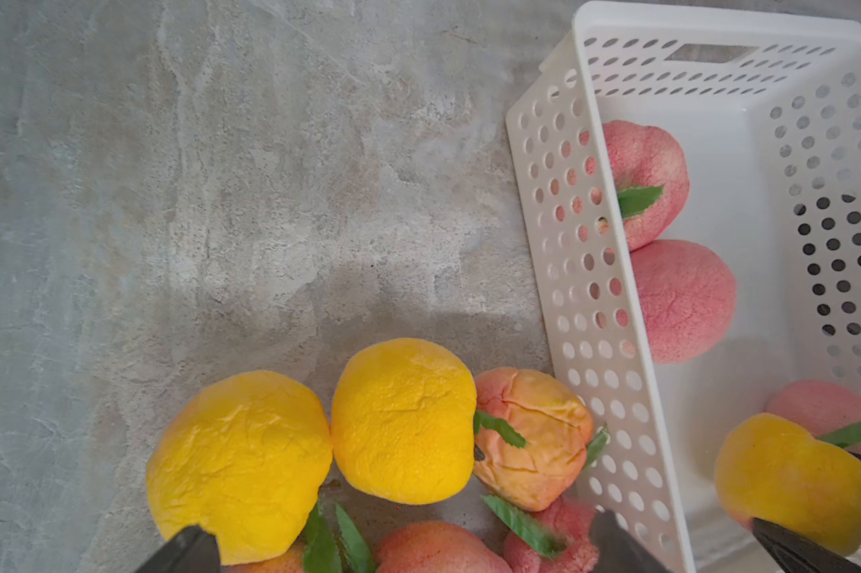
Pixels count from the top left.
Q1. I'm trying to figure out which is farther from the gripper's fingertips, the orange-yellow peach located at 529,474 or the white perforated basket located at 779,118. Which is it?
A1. white perforated basket

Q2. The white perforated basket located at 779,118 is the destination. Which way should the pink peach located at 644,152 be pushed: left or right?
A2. right

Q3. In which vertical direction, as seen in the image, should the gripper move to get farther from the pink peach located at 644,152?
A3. down

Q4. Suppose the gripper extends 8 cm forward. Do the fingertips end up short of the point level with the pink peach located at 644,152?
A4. Yes

